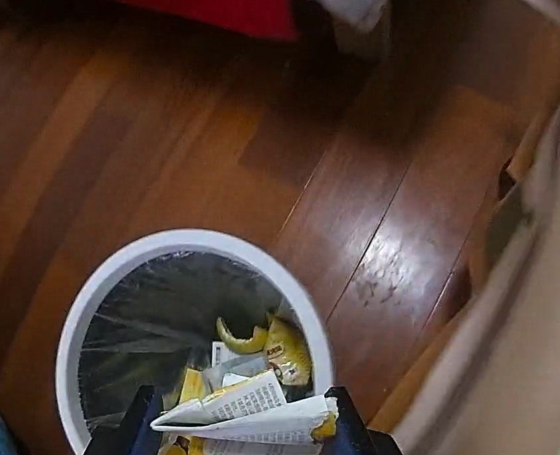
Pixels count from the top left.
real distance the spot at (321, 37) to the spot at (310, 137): 21.3cm
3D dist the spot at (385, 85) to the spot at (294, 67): 15.8cm
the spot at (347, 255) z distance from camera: 56.5cm
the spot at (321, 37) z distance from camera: 68.3cm
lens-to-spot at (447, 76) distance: 61.4cm
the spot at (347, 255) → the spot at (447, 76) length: 35.4cm
